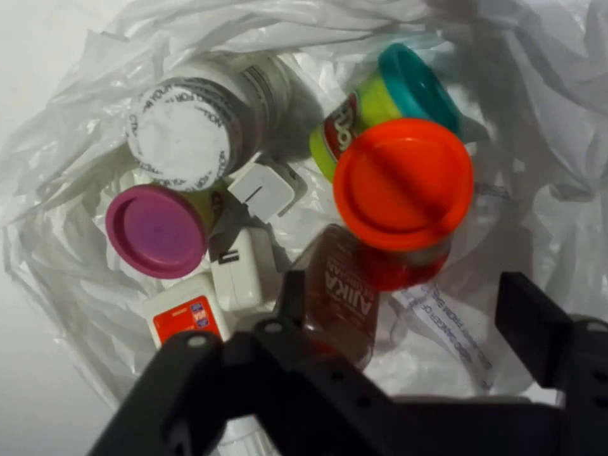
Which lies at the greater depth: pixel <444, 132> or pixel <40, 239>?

pixel <40, 239>

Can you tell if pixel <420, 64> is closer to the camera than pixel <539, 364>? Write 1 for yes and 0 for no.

0

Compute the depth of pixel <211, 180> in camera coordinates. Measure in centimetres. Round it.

17 centimeters

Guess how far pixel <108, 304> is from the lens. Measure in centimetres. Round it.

31 centimeters

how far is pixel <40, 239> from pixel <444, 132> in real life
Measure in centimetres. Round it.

23 centimeters

